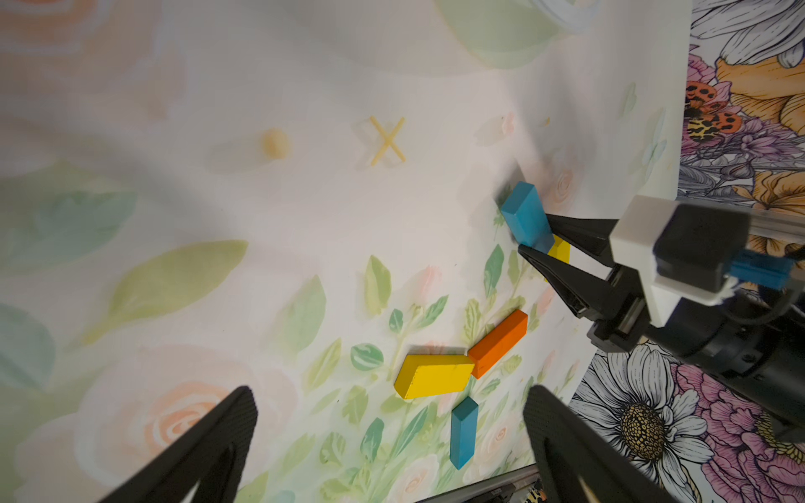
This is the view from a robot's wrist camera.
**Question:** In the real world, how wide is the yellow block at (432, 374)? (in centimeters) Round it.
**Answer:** 4 centimeters.

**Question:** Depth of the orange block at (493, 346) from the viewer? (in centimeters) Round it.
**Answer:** 29 centimeters.

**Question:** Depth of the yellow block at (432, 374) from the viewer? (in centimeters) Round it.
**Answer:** 24 centimeters.

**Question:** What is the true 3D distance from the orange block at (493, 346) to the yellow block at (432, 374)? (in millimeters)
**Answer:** 87 millimeters.

